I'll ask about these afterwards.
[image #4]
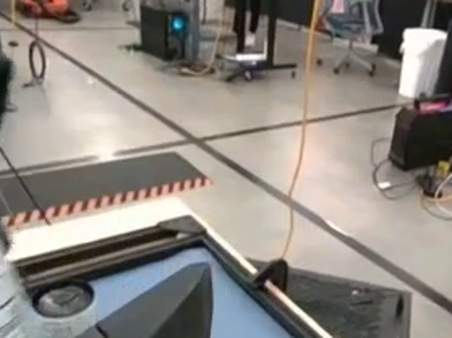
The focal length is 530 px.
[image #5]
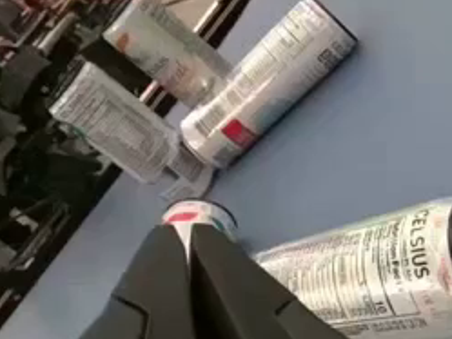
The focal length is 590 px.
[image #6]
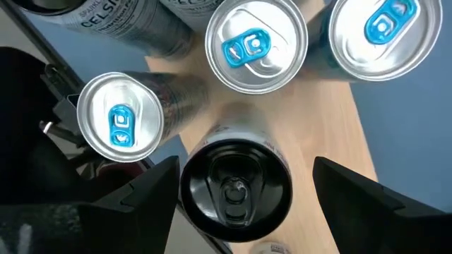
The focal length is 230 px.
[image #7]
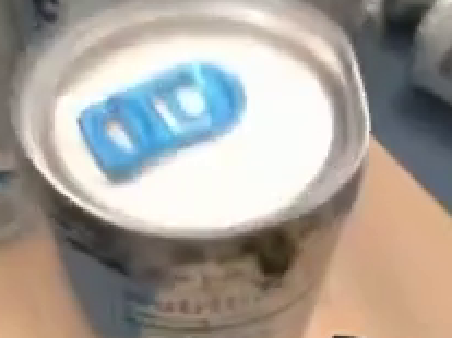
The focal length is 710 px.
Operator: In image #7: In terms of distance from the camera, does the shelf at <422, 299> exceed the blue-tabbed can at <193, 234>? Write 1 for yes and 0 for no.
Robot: 1
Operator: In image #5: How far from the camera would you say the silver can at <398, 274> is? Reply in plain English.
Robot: The silver can at <398, 274> has a depth from the camera of 0.22 metres.
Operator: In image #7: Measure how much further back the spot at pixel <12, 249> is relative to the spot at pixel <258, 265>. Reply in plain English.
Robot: The camera's distance to the spot at pixel <12, 249> is greater than its distance to the spot at pixel <258, 265> by 0.14 metres.
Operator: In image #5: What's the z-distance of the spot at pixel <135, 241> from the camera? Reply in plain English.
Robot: Seen from the camera, the spot at pixel <135, 241> lies at a depth of 0.54 metres.
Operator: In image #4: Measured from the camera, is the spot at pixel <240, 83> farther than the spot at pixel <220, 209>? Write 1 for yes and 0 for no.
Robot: 1
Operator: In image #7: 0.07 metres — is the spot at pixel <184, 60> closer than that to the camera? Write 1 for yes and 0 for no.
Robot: 0
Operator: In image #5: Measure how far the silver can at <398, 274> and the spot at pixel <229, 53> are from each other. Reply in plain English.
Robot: The segment joining the silver can at <398, 274> and the spot at pixel <229, 53> has a length of 0.48 metres.
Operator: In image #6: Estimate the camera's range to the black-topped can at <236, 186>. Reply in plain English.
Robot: The distance between the lens and the black-topped can at <236, 186> is 0.12 metres.
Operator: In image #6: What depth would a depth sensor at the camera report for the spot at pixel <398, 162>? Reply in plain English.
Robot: The camera sees the spot at pixel <398, 162> at a depth of 0.30 metres.
